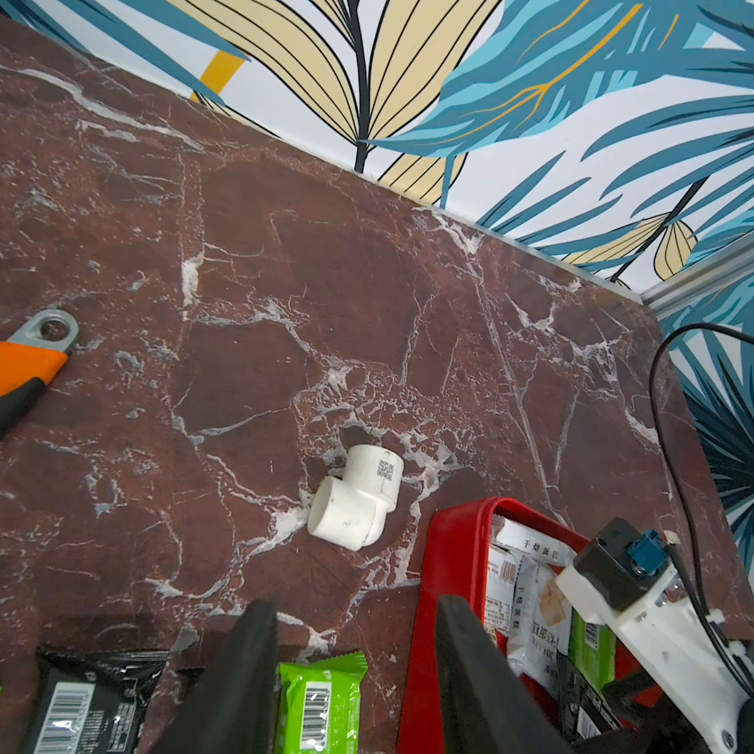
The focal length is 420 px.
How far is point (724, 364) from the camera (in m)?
0.596
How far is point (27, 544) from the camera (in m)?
0.198
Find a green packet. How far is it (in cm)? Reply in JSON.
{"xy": [320, 687], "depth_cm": 22.2}
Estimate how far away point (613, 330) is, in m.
0.551
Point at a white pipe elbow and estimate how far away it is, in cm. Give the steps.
Position in the image: (354, 501)
Edges: (322, 481), (393, 509)
Size in the image = √((393 − 322)² + (509 − 481)²) = 76 px
True size ≈ 4.7 cm
Distance = focal length × true size / size in the image = 420 × 4.7 / 76 = 26.0 cm
